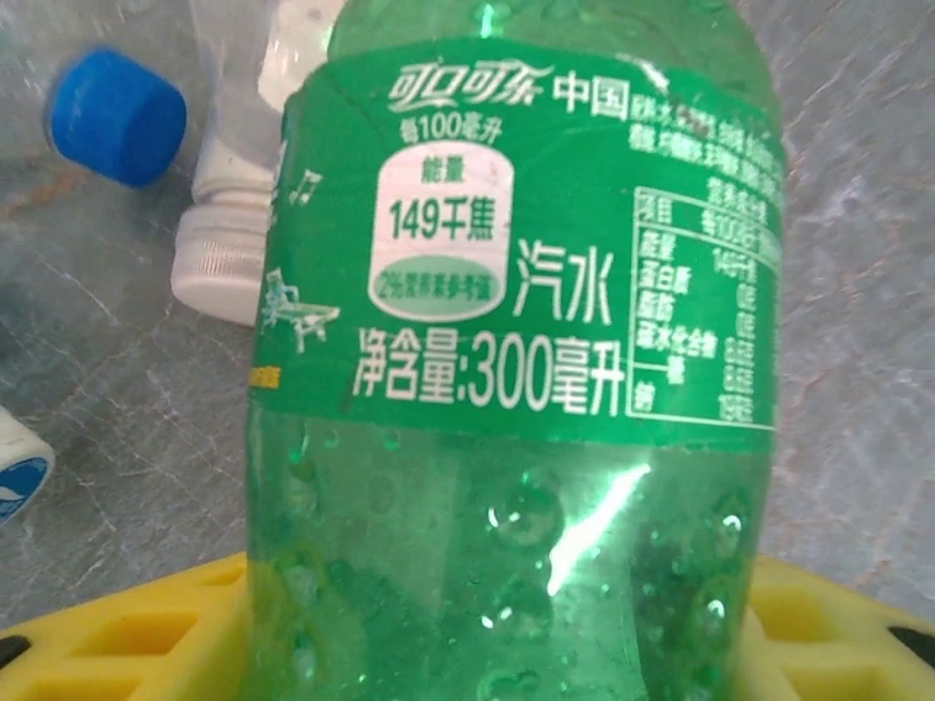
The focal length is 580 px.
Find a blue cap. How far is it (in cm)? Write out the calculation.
Position in the image: (119, 114)
Endpoints: (90, 168), (141, 66)
Size in the image = sqrt((141 - 90)**2 + (168 - 66)**2) = 114 px
Real size ~ 2.9 cm
Depth = focal length * real size / size in the image = 580 * 2.9 / 114 = 14.8 cm
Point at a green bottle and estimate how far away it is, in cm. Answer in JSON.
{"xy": [510, 336], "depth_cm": 5.4}
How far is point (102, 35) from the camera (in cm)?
18.1
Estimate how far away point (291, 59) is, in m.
0.134
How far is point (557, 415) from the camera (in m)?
0.054
